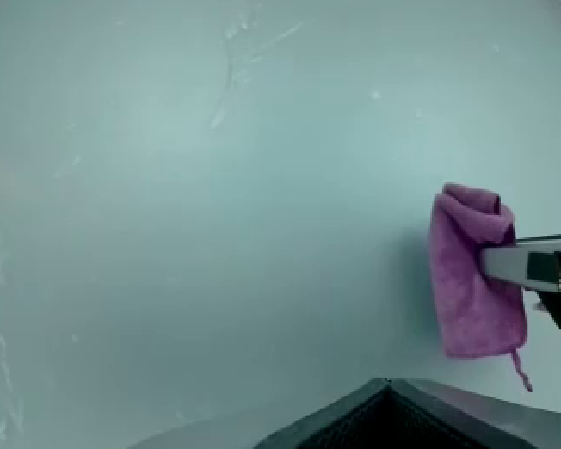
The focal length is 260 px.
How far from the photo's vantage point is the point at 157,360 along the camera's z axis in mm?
204

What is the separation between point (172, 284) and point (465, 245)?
0.772ft

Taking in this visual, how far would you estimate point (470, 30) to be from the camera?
0.895 ft

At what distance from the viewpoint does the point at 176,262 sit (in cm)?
22.0

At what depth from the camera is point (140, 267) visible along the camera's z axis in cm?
22.1

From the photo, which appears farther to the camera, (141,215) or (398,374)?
(141,215)

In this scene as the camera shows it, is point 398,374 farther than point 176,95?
No

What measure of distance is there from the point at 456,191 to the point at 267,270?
161 mm

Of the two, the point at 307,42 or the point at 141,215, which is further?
the point at 307,42

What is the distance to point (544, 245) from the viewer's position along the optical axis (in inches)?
4.03

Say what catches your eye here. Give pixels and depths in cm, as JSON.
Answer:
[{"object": "cloth", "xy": [474, 276], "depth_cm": 15.8}]

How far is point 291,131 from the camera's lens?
0.785 feet

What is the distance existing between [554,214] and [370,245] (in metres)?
0.26

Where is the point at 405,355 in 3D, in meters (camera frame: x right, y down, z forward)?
(0.101, 0.114, 0.187)

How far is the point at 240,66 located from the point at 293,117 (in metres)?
0.09

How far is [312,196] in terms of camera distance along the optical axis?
22.4 cm

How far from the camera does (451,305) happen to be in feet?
0.53

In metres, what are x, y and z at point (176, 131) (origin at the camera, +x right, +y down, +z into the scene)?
(-0.098, -0.084, 0.247)
